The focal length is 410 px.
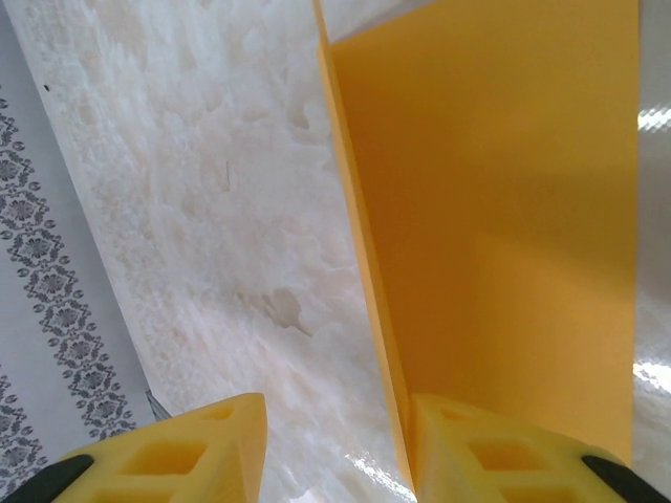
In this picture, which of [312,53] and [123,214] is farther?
[123,214]

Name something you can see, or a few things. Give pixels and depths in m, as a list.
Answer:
- patterned wall (42, 262): 0.618 m

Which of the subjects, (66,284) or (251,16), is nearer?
(251,16)

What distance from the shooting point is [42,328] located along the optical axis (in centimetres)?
63.3

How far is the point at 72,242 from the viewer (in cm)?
63.6

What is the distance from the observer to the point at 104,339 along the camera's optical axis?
688mm

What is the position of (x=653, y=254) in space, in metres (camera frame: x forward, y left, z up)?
(0.093, -0.073, 0.000)

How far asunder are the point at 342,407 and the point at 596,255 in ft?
0.518

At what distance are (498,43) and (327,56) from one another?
6.1cm

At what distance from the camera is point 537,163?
0.102m

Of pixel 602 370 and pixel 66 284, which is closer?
pixel 602 370

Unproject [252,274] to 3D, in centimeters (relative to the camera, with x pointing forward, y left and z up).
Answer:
(24.9, 5.0, -1.1)

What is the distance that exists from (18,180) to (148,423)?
0.466m

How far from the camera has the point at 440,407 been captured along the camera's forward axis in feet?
0.264

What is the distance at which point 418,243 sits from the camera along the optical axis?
0.451 ft

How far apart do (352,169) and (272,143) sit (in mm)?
56

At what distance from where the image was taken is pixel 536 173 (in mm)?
103

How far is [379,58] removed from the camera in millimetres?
127
